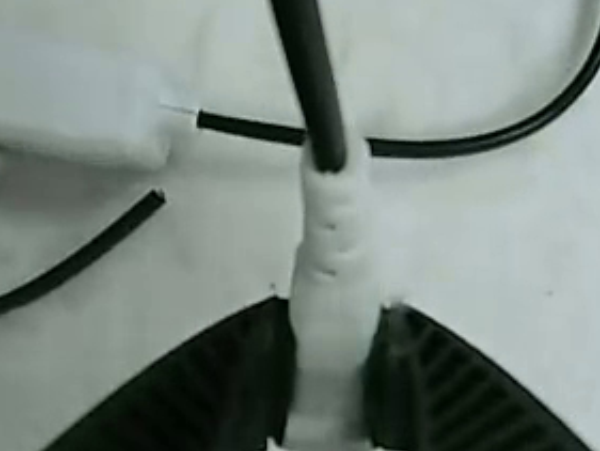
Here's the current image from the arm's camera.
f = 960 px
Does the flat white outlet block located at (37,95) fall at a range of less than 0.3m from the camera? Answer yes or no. yes
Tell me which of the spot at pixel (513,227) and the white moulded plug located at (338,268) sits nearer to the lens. the white moulded plug located at (338,268)
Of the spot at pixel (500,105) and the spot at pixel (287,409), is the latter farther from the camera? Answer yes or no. no
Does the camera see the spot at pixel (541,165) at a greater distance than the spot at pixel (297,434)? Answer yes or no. yes
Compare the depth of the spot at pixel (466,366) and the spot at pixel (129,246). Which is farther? the spot at pixel (129,246)
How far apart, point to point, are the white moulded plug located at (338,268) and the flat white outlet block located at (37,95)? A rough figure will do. 0.08m
